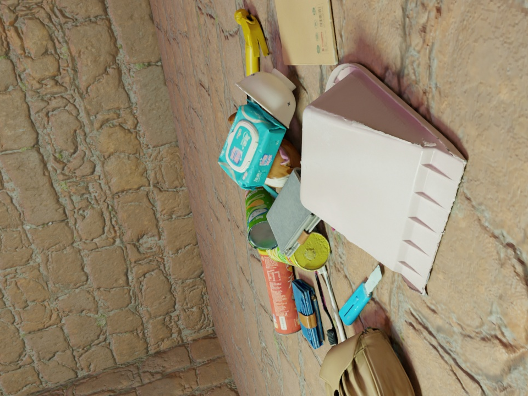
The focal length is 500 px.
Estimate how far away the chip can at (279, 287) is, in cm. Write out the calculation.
Opposite edges: (264, 251), (281, 334)
Actual size parallel to the image plane ≈ 20.0 cm
Size in pixels = √((281 - 264)² + (334 - 251)²) = 85 px
Depth = focal length × actual size / size in pixels = 500 × 20.0 / 85 = 117.6 cm
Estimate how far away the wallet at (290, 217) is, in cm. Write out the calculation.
Opposite edges: (299, 168), (287, 255)
Actual size parallel to the image plane ≈ 15.1 cm
Size in pixels = √((299 - 287)² + (255 - 168)²) = 88 px
Depth = focal length × actual size / size in pixels = 500 × 15.1 / 88 = 85.8 cm
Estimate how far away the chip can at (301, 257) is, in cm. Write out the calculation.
Opposite edges: (271, 258), (325, 237)
Actual size parallel to the image plane ≈ 11.6 cm
Size in pixels = √((325 - 271)² + (258 - 237)²) = 58 px
Depth = focal length × actual size / size in pixels = 500 × 11.6 / 58 = 100.0 cm
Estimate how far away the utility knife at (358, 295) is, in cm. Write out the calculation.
Opposite edges: (382, 271), (342, 321)
Actual size parallel to the image plane ≈ 10.3 cm
Size in pixels = √((382 - 342)² + (321 - 271)²) = 64 px
Depth = focal length × actual size / size in pixels = 500 × 10.3 / 64 = 80.5 cm
